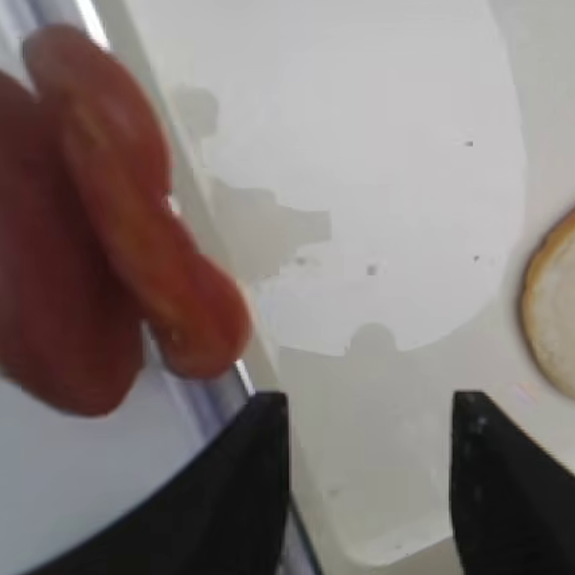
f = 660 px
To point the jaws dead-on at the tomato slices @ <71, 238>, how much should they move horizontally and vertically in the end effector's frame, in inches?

Left 2.6 inches / up 1.0 inches.

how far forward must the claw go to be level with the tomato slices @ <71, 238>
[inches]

Roughly 1.5 inches.

